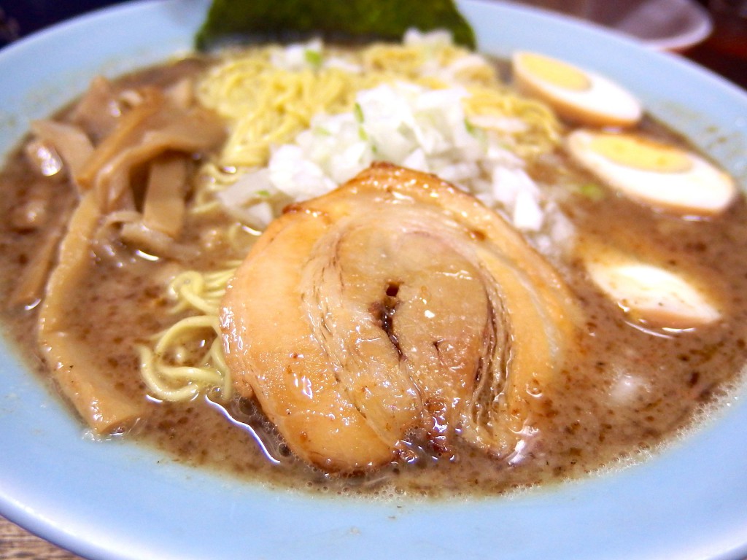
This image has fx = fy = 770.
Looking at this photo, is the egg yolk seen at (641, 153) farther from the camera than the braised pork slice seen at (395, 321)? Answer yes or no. Yes.
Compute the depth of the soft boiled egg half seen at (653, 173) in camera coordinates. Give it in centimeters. Approximately 24.4 centimeters.
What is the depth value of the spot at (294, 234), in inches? Approximately 7.4 inches.
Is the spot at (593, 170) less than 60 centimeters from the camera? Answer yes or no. Yes.
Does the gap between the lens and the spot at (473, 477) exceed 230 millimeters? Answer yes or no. No.
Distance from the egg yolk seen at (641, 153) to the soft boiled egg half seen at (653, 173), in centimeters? Approximately 1.1 centimeters.
